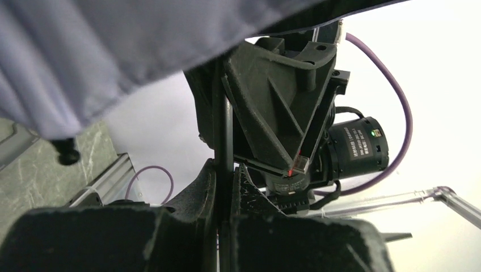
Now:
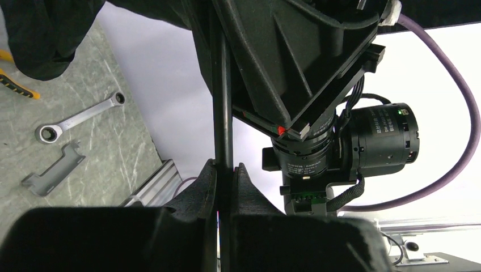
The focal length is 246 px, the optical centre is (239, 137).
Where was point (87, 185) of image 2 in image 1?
[40, 169]
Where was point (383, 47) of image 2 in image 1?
moved
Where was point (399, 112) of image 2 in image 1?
moved
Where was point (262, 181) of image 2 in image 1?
hidden
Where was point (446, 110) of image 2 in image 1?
[372, 112]
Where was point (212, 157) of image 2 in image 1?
[172, 150]
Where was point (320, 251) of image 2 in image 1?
on the gripper
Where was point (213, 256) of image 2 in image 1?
on the gripper
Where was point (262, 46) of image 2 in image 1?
moved
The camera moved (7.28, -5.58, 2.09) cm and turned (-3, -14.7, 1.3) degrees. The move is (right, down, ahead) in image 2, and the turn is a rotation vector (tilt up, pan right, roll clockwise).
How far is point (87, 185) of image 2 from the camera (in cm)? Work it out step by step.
Match in image 1: (40, 169)
Lens distortion: small
Corrected for the turn = (40, 169) rotated by (3, 14.7, -1.3) degrees = (129, 155)
Shift in x = 129 - 87 = 42 px
Pixels from centre = 129 - 239 = -110 px
Depth = (focal length * move right - pixels from centre * move ahead) / shift = (246 * 7.28 - (-110) * 2.09) / 42 = (1790.88 - (-229.9)) / 42 = 2020.78 / 42 = 48.1 cm
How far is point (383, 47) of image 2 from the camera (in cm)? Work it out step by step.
Match in image 1: it moved, so can't triangulate
Depth by eye ~ 16.7 cm
